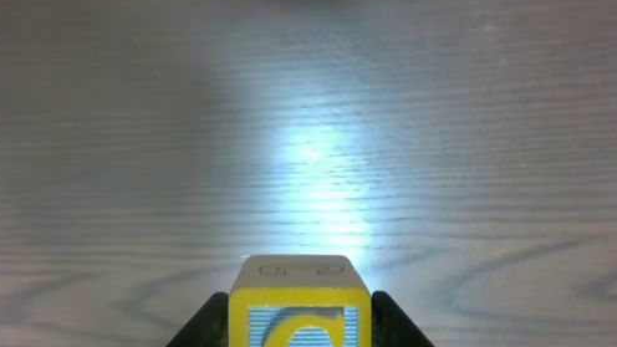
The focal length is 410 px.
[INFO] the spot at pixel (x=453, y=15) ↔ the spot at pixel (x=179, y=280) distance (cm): 21.4
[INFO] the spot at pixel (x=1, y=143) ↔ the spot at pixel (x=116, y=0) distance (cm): 10.3
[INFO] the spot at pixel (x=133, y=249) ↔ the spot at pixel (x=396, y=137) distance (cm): 16.7
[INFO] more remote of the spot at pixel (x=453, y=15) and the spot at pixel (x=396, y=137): spot at pixel (x=396, y=137)
